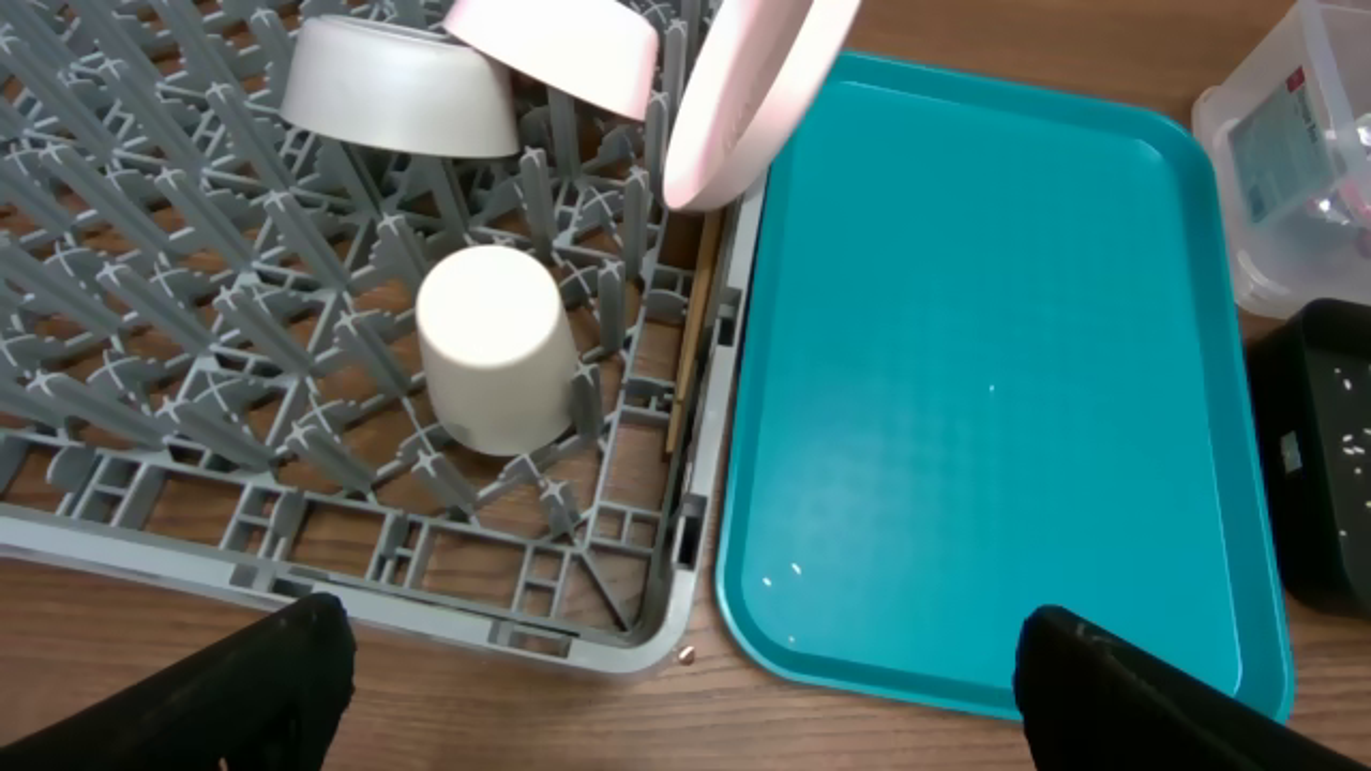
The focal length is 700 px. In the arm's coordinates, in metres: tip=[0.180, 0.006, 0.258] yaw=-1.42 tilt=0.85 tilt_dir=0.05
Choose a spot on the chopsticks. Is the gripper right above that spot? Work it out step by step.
Chopsticks: at (690, 341)
Where the gripper would land: (634, 656)
Gap right in the image ≈ 0.028 m
Gap up in the image ≈ 0.160 m
Image right, in the arm's axes = (cos(yaw), sin(yaw)) = (cos(-1.42), sin(-1.42)) = (0.150, -0.989)
Image up, in the arm's axes = (-sin(yaw), cos(yaw)) = (0.989, 0.150)
Move = gap right · image right + gap up · image up = 0.028 · (0.150, -0.989) + 0.160 · (0.989, 0.150) = (0.162, -0.004) m
New position = tip + move = (0.180, 0.006) + (0.162, -0.004) = (0.342, 0.002) m
Distance to move = √(0.162² + (-0.004)²) = 0.162 m
Lined up (within 0.02 m)? 0.162 ≥ 0.02, so no
